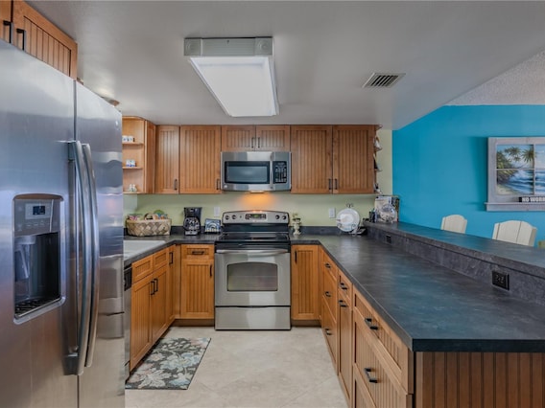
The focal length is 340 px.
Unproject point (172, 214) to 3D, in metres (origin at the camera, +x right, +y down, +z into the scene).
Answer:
(-1.22, 0.12, 4.17)

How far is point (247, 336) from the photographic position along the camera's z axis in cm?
331

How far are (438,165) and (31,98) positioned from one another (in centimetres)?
421

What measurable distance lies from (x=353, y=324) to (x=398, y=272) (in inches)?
14.8

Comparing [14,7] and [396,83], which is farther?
[396,83]

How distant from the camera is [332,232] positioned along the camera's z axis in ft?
13.3

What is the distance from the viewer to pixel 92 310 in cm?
128

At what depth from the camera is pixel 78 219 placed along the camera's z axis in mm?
1253

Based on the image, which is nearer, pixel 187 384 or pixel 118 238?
pixel 118 238

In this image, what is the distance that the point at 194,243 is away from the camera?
140 inches

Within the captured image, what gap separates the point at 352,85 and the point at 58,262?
217cm

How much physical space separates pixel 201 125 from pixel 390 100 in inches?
82.6

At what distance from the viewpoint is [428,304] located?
1271mm

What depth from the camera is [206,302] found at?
3.55 m

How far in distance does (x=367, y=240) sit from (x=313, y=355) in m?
1.20

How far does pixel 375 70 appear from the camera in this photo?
7.31 feet

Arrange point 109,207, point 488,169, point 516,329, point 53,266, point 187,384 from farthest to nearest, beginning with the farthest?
point 488,169
point 187,384
point 109,207
point 53,266
point 516,329

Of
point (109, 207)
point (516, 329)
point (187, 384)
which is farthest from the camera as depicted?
point (187, 384)

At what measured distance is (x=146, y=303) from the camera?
2829mm

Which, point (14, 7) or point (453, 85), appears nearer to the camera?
point (14, 7)

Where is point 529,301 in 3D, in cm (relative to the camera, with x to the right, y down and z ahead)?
(102, 39, 132)

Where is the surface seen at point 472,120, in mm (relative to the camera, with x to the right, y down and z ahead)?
(2524, -1060, 4204)

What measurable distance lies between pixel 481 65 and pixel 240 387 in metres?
2.68
